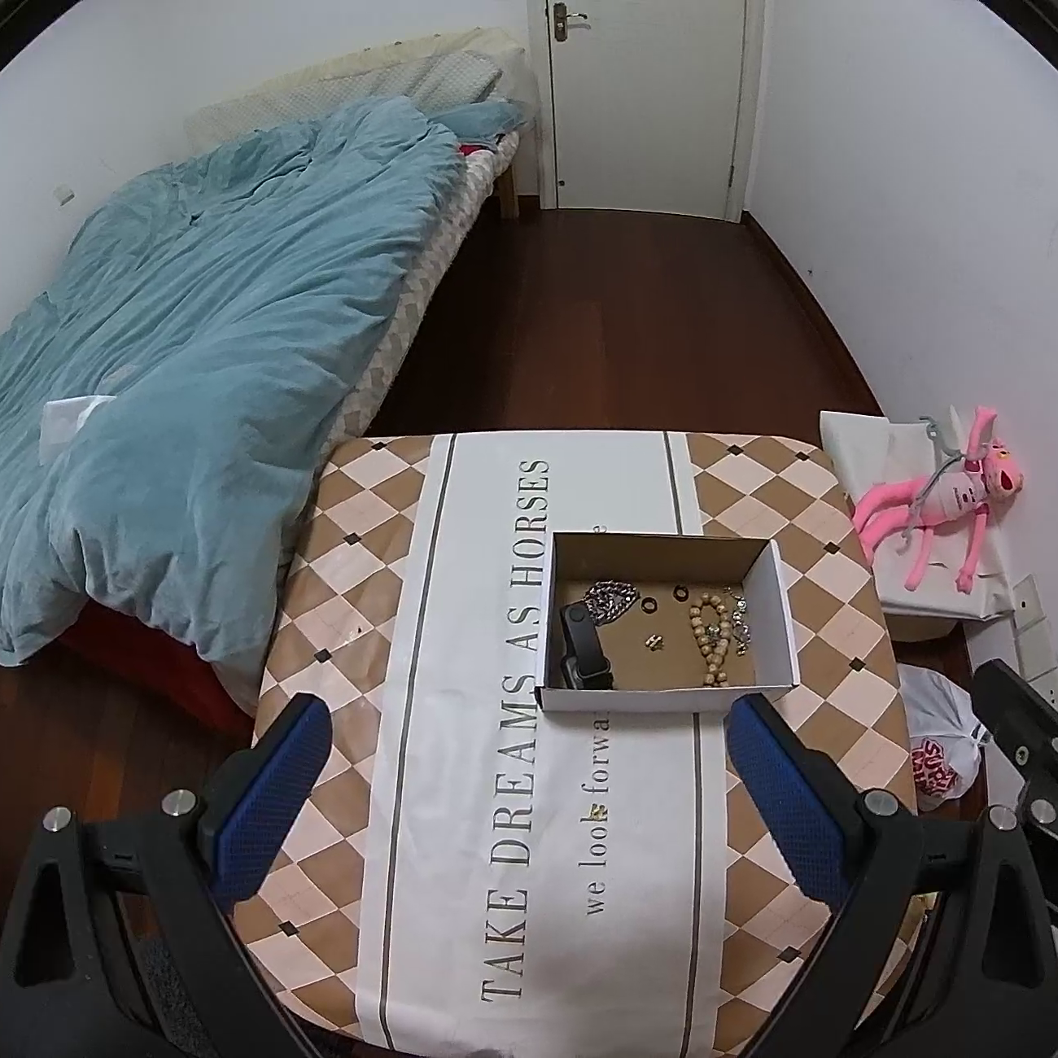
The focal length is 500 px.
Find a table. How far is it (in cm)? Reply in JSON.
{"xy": [588, 895], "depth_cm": 29.2}
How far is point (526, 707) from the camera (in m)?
0.370
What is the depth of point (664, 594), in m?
0.411
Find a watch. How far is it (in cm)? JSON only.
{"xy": [583, 647], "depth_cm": 33.9}
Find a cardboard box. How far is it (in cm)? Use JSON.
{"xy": [664, 699], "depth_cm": 31.8}
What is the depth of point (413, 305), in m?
0.728
